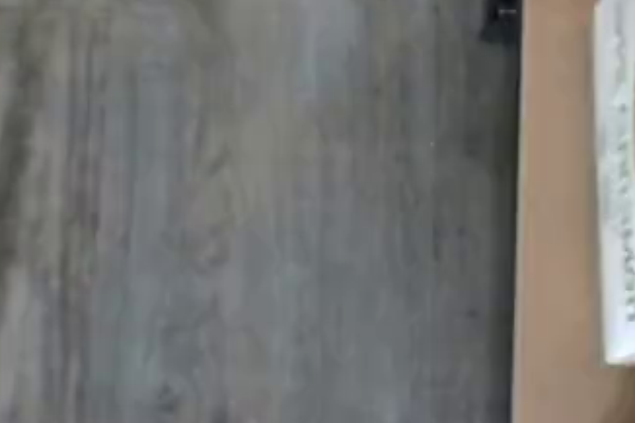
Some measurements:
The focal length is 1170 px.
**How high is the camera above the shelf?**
It's 39.4 centimeters up.

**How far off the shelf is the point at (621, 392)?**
Its height is 0.0 centimeters.

